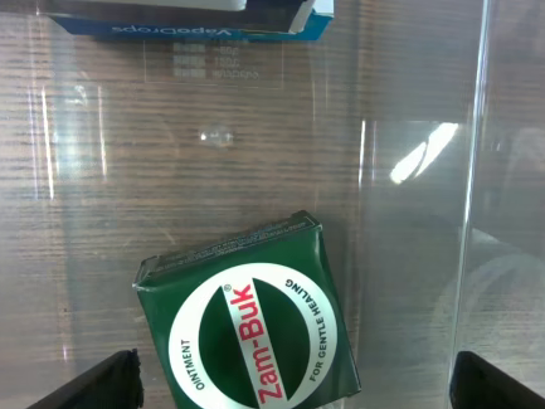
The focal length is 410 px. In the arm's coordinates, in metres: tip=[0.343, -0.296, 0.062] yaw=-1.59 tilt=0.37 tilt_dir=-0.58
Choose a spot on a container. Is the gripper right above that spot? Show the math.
Container: at (95, 152)
Going straight down, the gripper lands at: (275, 323)
Gap right in the picture ≈ -0.059 m
Gap up in the picture ≈ 0.052 m
Picture right, in the arm's axes = (cos(yaw), sin(yaw)) = (cos(-1.59), sin(-1.59)) = (-0.019, -1.000)
Picture up, in the arm's axes = (-sin(yaw), cos(yaw)) = (1.000, -0.019)
Move = gap right × picture right + gap up × picture up = -0.059 × (-0.019, -1.000) + 0.052 × (1.000, -0.019) = (0.053, 0.058) m
New position = tip + move = (0.343, -0.296) + (0.053, 0.058) = (0.396, -0.238) m
Distance to move = √(0.053² + 0.058²) = 0.079 m
Lined up (within 0.02 m)? 0.079 ≥ 0.02, so no
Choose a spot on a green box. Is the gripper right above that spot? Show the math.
Green box: at (238, 296)
Going straight down, the gripper lands at: (275, 323)
Gap right in the picture ≈ -0.011 m
Gap up in the picture ≈ 0.009 m
Picture right, in the arm's axes = (cos(yaw), sin(yaw)) = (cos(-1.59), sin(-1.59)) = (-0.019, -1.000)
Picture up, in the arm's axes = (-sin(yaw), cos(yaw)) = (1.000, -0.019)
Move = gap right × picture right + gap up × picture up = -0.011 × (-0.019, -1.000) + 0.009 × (1.000, -0.019) = (0.009, 0.011) m
New position = tip + move = (0.343, -0.296) + (0.009, 0.011) = (0.352, -0.285) m
Distance to move = √(0.009² + 0.011²) = 0.014 m
Lined up (within 0.02 m)? 0.014 < 0.02, so yes
